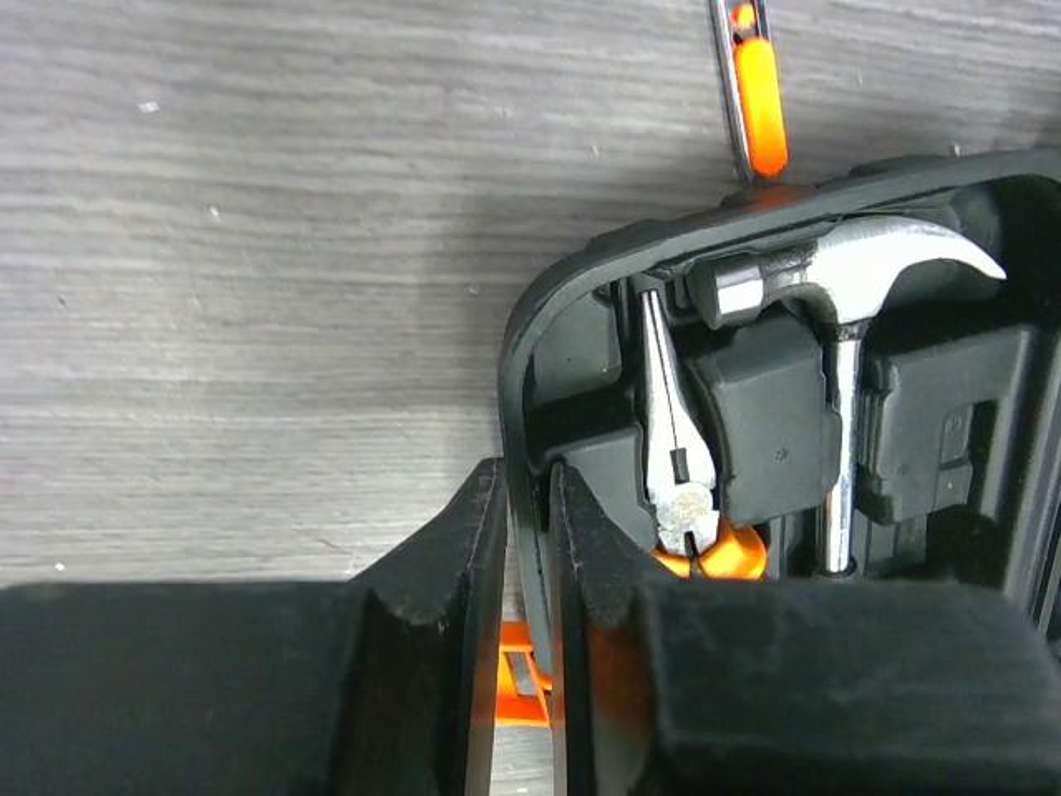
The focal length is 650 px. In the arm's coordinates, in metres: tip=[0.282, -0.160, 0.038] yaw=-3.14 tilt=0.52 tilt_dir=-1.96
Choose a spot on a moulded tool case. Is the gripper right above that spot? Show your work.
Moulded tool case: pixel (959, 451)
Where the gripper would land: (521, 474)
Offset right in the picture ≈ 0.122 m
Offset up in the picture ≈ -0.007 m, after correcting for the viewing angle (in raw pixels, the point is above the landing spot)
Picture right, in the arm's axes = (cos(yaw), sin(yaw)) = (cos(-3.14), sin(-3.14)) = (-1.000, -0.002)
Picture up, in the arm's axes = (-sin(yaw), cos(yaw)) = (0.002, -1.000)
Move = offset right * picture right + offset up * picture up = 0.122 * (-1.000, -0.002) + (-0.007) * (0.002, -1.000) = (-0.122, 0.007) m
Target = tip + move = (0.282, -0.160) + (-0.122, 0.007) = (0.160, -0.153) m
Length of the move = sqrt((-0.122)^2 + 0.007^2) = 0.122 m
Lined up (within 0.02 m)? 0.122 >= 0.02, so no
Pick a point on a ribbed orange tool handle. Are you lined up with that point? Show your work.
Ribbed orange tool handle: pixel (753, 57)
Where the gripper would land: (521, 474)
Offset right in the picture ≈ 0.054 m
Offset up in the picture ≈ 0.088 m
Picture right, in the arm's axes = (cos(yaw), sin(yaw)) = (cos(-3.14), sin(-3.14)) = (-1.000, -0.002)
Picture up, in the arm's axes = (-sin(yaw), cos(yaw)) = (0.002, -1.000)
Move = offset right * picture right + offset up * picture up = 0.054 * (-1.000, -0.002) + 0.088 * (0.002, -1.000) = (-0.054, -0.088) m
Target = tip + move = (0.282, -0.160) + (-0.054, -0.088) = (0.228, -0.248) m
Length of the move = sqrt((-0.054)^2 + (-0.088)^2) = 0.103 m
Lined up (within 0.02 m)? 0.103 >= 0.02, so no
